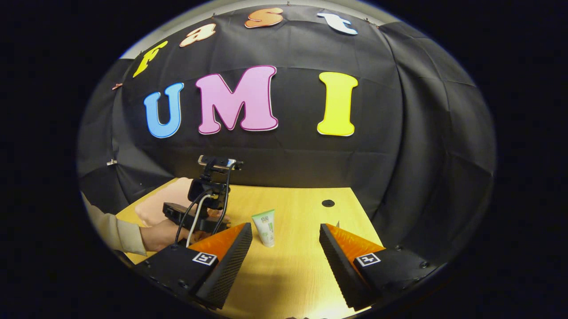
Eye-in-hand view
How much distance separates the camera from the spot at <255, 69>?
[A] 0.44 m
[B] 0.76 m
-> A
Which one is deeper in the image, the spot at <329, 130> or the spot at <198, 254>?
[A] the spot at <329, 130>
[B] the spot at <198, 254>
-> A
How far away does the spot at <270, 62> sit from the point where this was shot?
[A] 0.81 m
[B] 0.43 m
-> B
The spot at <266, 189> and the spot at <254, 125>: which is further from the camera?
[A] the spot at <254, 125>
[B] the spot at <266, 189>
-> B
Estimate the camera's range to the spot at <395, 93>.
[A] 0.22 m
[B] 0.46 m
[C] 0.32 m
-> B
